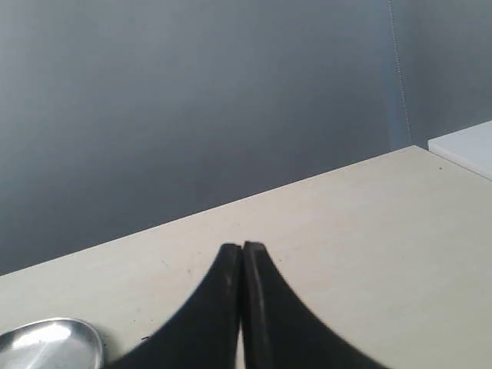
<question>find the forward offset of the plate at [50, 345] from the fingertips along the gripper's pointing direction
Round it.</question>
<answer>About 24 centimetres, forward only.</answer>
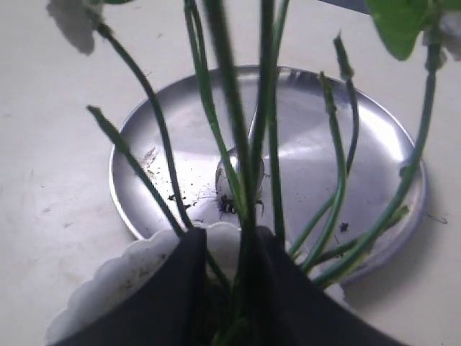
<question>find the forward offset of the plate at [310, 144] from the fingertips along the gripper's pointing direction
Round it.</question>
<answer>About 20 centimetres, forward only.</answer>
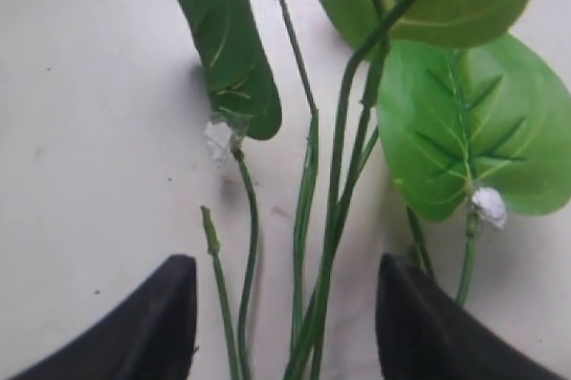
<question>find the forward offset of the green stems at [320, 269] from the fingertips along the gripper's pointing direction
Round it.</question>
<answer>About 9 centimetres, forward only.</answer>
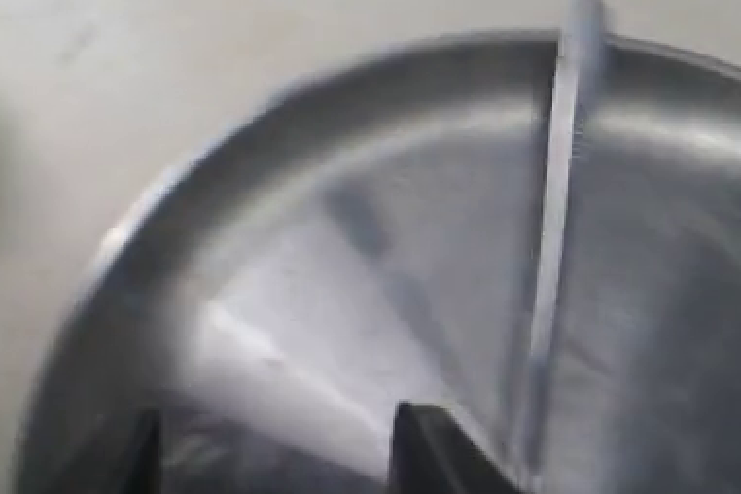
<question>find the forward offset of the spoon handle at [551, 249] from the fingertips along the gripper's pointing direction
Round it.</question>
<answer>About 12 centimetres, forward only.</answer>
